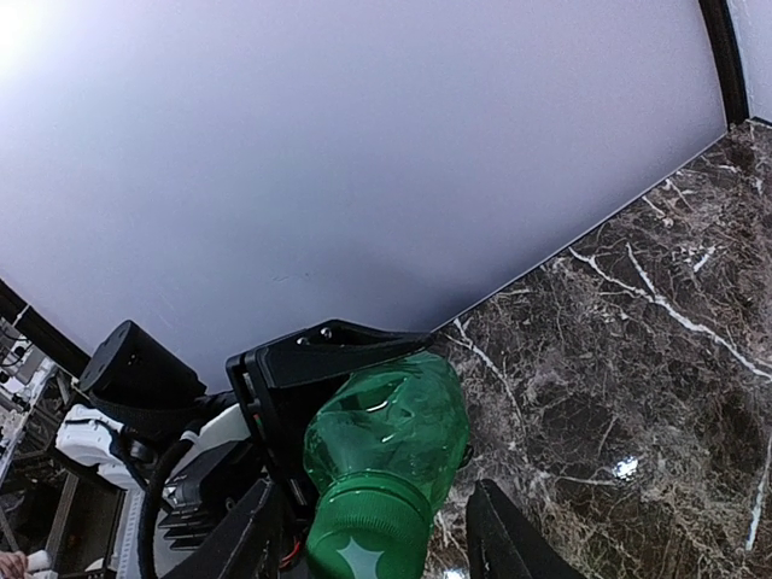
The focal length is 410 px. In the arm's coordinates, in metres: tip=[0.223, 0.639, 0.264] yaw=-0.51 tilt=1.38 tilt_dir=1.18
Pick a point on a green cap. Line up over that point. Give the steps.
Green cap: pixel (363, 549)
Spot straight below the gripper: (376, 500)
Gap right in the image ≈ -0.001 m
Gap up in the image ≈ -0.014 m
Image right, in the arm's axes = (cos(yaw), sin(yaw)) = (cos(-0.51), sin(-0.51)) = (0.873, -0.488)
Image up, in the arm's axes = (-sin(yaw), cos(yaw)) = (0.488, 0.873)
Move = gap right × image right + gap up × image up = -0.001 × (0.873, -0.488) + (-0.014) × (0.488, 0.873) = (-0.008, -0.012) m
Goal = tip + move = (0.223, 0.639) + (-0.008, -0.012) = (0.215, 0.627) m
Length of the move = √((-0.008)² + (-0.012)²) = 0.014 m
Lined up before the move (within 0.02 m)? 0.014 < 0.02, so yes
